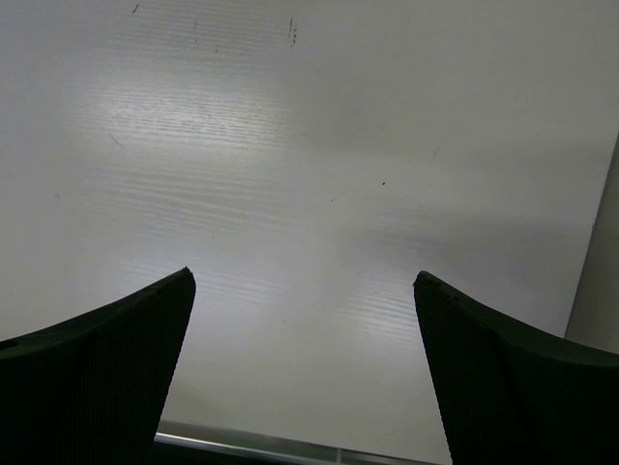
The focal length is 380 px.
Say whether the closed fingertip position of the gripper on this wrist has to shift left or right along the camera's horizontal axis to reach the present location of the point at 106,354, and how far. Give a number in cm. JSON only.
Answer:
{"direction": "left", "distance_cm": 4.4}

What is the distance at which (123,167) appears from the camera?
303 millimetres

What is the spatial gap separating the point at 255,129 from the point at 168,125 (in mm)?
69

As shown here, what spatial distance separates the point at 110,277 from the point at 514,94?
0.349m

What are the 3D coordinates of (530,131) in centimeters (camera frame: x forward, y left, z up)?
(26.7, -15.1, 7.0)

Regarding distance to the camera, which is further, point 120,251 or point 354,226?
point 120,251

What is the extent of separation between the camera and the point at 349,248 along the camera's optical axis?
11.73 inches

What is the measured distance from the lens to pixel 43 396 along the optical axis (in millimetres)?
68

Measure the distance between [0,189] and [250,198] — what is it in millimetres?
218

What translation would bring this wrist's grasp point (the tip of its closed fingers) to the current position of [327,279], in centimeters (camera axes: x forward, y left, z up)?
(15.6, -1.3, -2.1)

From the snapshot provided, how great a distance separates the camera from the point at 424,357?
310mm

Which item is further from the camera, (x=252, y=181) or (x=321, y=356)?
(x=321, y=356)

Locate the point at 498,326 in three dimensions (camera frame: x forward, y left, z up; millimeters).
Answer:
(89, -43, -23)

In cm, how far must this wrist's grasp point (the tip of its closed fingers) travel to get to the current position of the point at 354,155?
15.7

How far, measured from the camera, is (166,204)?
306 mm

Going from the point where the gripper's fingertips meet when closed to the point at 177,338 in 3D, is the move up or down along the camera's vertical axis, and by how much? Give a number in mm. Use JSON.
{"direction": "down", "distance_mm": 19}

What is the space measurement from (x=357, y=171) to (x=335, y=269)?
0.258 feet

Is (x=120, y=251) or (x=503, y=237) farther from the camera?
(x=120, y=251)

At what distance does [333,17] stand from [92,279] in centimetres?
28.9

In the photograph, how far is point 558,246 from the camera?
28.1cm

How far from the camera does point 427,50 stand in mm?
263

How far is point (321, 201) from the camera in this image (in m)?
0.293

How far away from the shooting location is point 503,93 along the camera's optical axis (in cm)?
26.4

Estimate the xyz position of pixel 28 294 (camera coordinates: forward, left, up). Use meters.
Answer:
(0.337, 0.260, -0.058)
